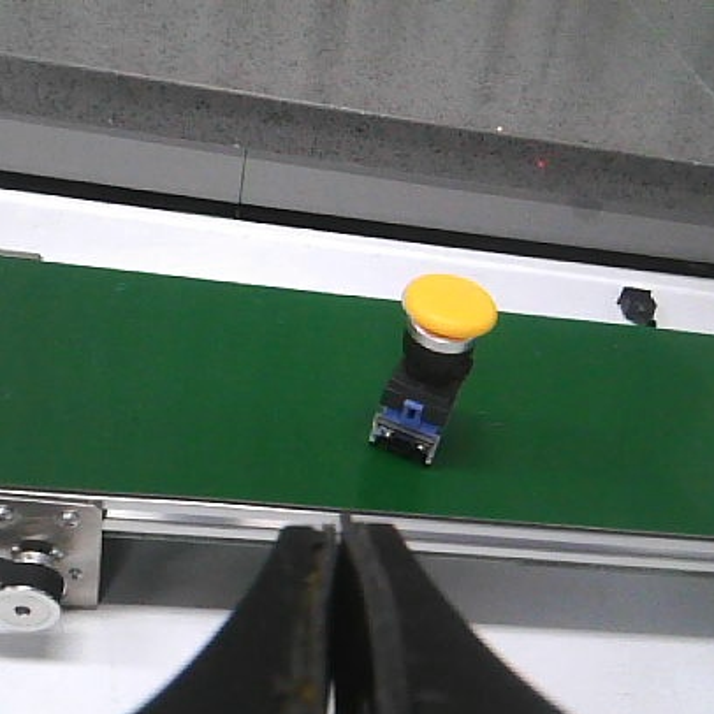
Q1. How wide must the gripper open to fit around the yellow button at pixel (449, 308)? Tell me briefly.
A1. In reality, the yellow button at pixel (449, 308) is 3.7 cm wide.

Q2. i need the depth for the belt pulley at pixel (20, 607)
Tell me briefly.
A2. In camera coordinates, the belt pulley at pixel (20, 607) has a depth of 33.1 cm.

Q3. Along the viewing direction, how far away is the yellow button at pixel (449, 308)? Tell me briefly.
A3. In this image, the depth of the yellow button at pixel (449, 308) is roughly 33.3 cm.

